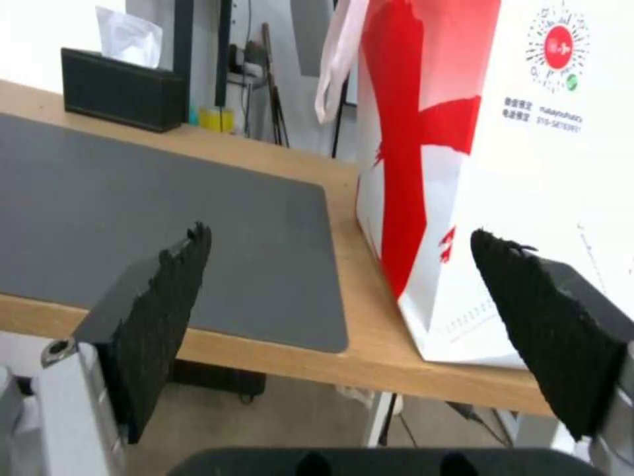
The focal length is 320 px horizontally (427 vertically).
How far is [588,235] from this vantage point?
242 mm

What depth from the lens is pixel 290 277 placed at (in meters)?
0.351

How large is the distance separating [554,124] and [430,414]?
1400 mm

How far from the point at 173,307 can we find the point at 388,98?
251 mm

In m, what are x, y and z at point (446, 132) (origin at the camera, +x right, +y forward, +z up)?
(0.098, 0.239, 0.061)

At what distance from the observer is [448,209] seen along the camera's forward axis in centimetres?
24.4

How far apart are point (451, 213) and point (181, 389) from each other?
50.49 inches

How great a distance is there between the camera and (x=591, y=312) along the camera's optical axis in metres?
0.079

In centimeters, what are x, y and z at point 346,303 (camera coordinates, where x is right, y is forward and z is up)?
(3.0, 33.3, -5.0)

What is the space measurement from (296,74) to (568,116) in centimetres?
289.3

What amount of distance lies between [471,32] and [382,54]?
103mm

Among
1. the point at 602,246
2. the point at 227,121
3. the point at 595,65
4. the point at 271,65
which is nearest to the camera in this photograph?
the point at 595,65

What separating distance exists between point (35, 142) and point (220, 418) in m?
0.945

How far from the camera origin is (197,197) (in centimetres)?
46.4

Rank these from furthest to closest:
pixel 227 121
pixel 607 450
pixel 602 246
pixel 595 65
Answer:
pixel 227 121, pixel 602 246, pixel 595 65, pixel 607 450

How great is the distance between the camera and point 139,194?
1.435ft

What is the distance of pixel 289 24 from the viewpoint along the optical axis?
2.754 metres

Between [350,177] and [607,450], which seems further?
[350,177]

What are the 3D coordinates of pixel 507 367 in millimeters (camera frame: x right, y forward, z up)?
(167, 276, -84)

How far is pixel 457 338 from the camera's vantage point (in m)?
0.267

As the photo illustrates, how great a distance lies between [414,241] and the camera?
10.93 inches

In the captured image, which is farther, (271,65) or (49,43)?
(271,65)

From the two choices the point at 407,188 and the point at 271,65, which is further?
the point at 271,65
